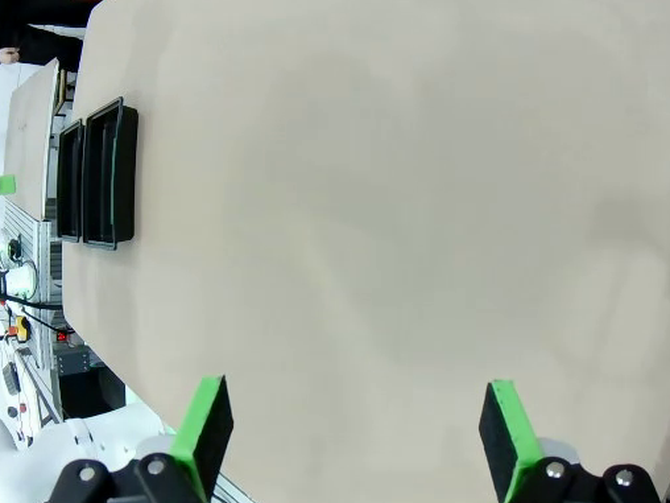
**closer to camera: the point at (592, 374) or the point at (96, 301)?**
The nearer to the camera, of the point at (592, 374) and the point at (96, 301), is the point at (592, 374).

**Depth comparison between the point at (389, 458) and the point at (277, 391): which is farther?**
Of the point at (389, 458) and the point at (277, 391), the more distant from the viewpoint is the point at (277, 391).

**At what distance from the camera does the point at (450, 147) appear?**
The point at (450, 147) sits 10.6 inches from the camera.

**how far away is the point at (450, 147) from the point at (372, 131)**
A string stretched from the point at (372, 131) to the point at (450, 147) would measure 2.4 inches.

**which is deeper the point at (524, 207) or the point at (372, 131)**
Between the point at (372, 131) and the point at (524, 207), the one that lies farther from the camera is the point at (372, 131).

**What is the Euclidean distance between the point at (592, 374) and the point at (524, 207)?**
distance from the point at (592, 374) to the point at (524, 207) is roughly 3.8 inches

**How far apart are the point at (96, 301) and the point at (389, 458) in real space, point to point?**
The 3D distance between the point at (96, 301) and the point at (389, 458) comes to 21.7 inches.

